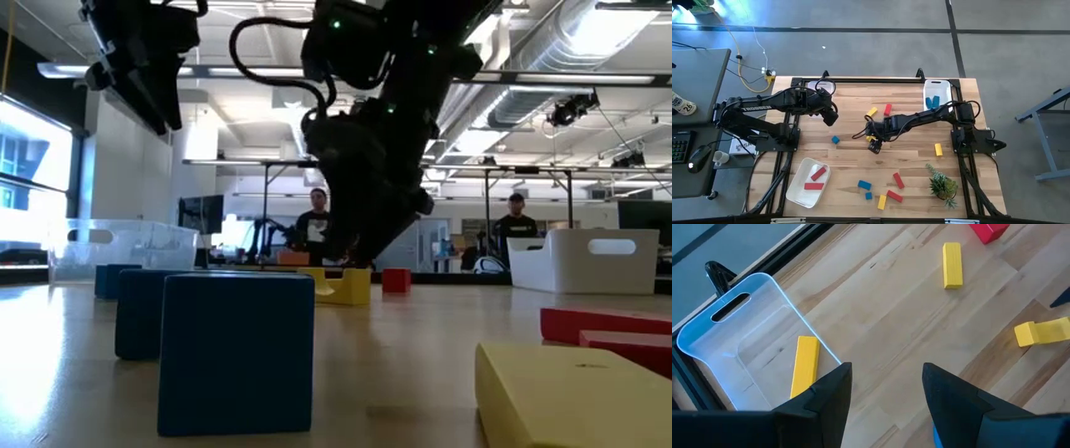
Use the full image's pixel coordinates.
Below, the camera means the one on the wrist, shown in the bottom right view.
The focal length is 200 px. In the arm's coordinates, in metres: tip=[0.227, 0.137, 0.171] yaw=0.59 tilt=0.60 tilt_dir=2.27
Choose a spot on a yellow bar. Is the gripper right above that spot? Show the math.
Yellow bar: pixel (805, 366)
Where the gripper would land: (890, 383)
Offset right in the picture ≈ -0.120 m
Offset up in the picture ≈ 0.022 m
Picture right, in the arm's axes = (cos(yaw), sin(yaw)) = (cos(0.59), sin(0.59)) = (0.831, 0.556)
Picture up, in the arm's axes = (-sin(yaw), cos(yaw)) = (-0.556, 0.831)
Move = offset right · picture right + offset up · picture up = -0.120 · (0.831, 0.556) + 0.022 · (-0.556, 0.831) = (-0.112, -0.048) m
Goal = tip + move = (0.227, 0.137) + (-0.112, -0.048) = (0.115, 0.089) m
Distance to move = √((-0.112)² + (-0.048)²) = 0.122 m
Lined up (within 0.02 m)? 0.122 ≥ 0.02, so no
